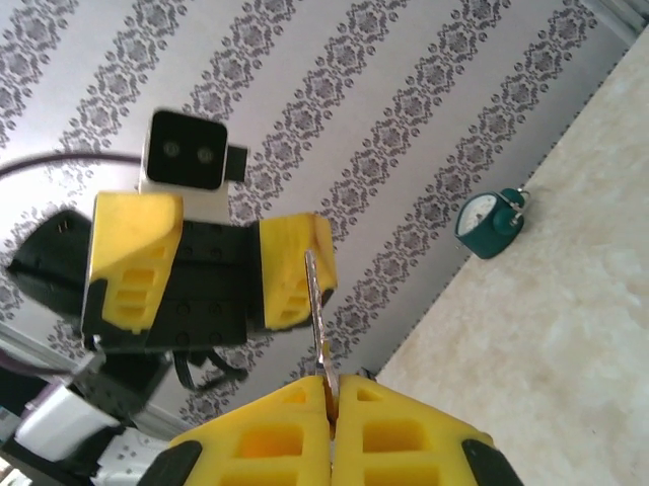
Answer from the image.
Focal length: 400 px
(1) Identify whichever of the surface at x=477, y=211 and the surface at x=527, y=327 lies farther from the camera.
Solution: the surface at x=477, y=211
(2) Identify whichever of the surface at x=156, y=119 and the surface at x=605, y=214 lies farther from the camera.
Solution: the surface at x=605, y=214
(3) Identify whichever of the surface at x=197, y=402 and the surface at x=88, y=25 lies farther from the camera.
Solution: the surface at x=197, y=402
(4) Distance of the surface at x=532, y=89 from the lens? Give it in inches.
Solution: approx. 25.7 inches
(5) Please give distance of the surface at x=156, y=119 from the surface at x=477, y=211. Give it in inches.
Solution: approx. 19.2 inches
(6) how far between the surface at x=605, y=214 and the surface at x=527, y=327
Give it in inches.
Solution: approx. 5.8 inches
